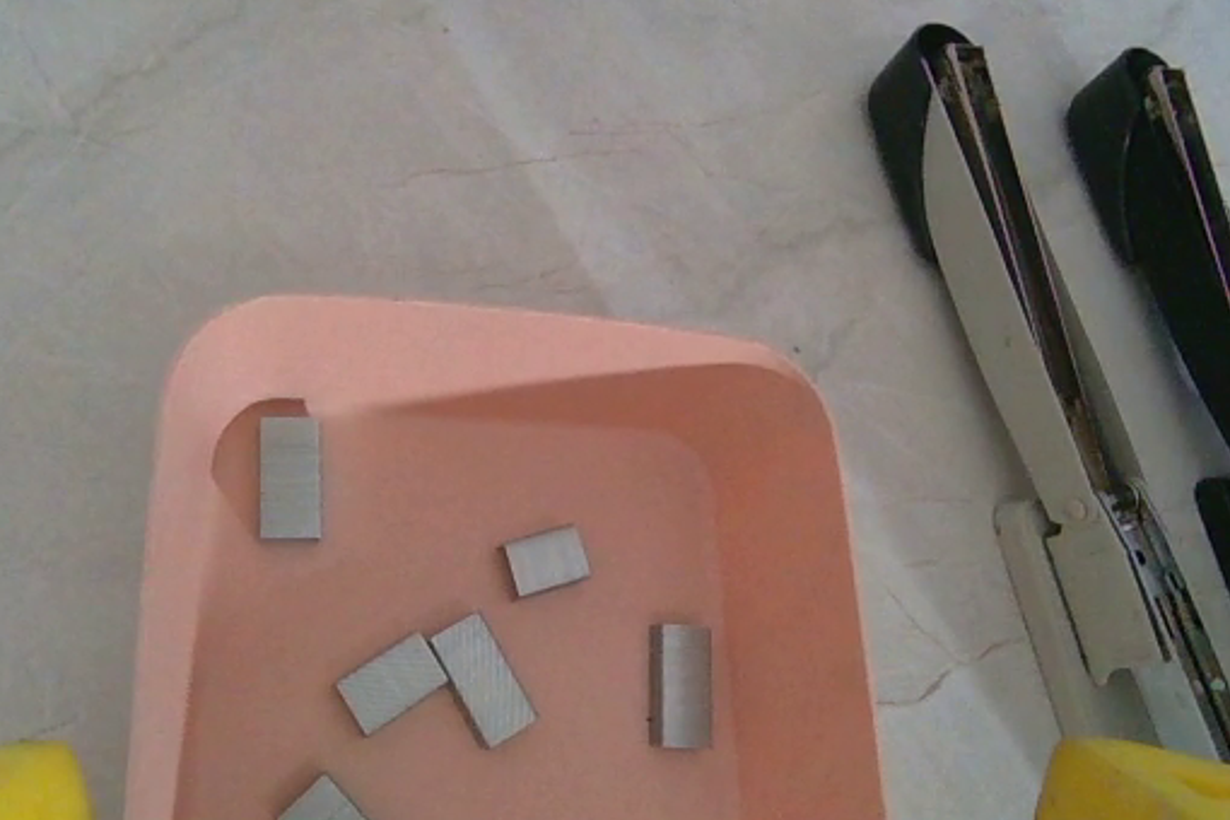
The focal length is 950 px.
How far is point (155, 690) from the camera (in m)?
0.165
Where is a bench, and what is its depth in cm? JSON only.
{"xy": [283, 95], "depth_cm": 22.6}
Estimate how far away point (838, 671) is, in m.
0.188
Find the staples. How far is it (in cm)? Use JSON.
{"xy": [485, 681], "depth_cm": 19.6}
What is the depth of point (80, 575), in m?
0.182
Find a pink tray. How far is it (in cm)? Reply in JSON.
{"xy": [524, 336], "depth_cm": 18.6}
